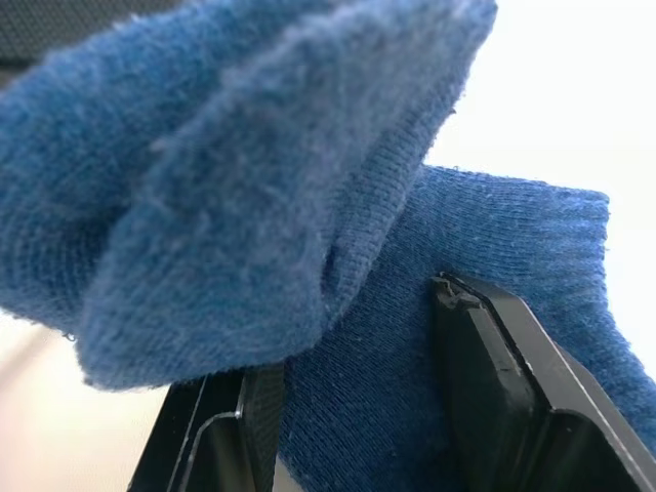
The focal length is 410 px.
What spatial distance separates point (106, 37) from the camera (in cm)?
5.3

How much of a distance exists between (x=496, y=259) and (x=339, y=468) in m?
0.058

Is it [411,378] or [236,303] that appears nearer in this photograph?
[236,303]

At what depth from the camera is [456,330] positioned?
0.077 m

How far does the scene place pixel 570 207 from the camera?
96mm

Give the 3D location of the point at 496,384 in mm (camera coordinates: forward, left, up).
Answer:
(61, -27, -21)

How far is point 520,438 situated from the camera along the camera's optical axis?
58 mm

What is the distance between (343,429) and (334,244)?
4.3 cm

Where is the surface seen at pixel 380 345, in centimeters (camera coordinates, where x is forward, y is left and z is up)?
(8.9, -1.3, -2.2)

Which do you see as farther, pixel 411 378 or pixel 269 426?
pixel 411 378

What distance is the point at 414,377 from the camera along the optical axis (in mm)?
88

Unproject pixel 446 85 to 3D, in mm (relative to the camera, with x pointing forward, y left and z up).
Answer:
(67, -21, 27)

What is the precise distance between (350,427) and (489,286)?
0.042 m

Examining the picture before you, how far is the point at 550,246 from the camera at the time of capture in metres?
0.094

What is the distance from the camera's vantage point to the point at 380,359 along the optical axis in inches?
3.46

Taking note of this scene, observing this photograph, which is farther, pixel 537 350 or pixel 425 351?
pixel 425 351

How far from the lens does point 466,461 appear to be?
7.2 cm

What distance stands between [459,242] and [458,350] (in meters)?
0.030

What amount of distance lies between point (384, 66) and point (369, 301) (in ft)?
0.171

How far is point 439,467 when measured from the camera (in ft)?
0.270
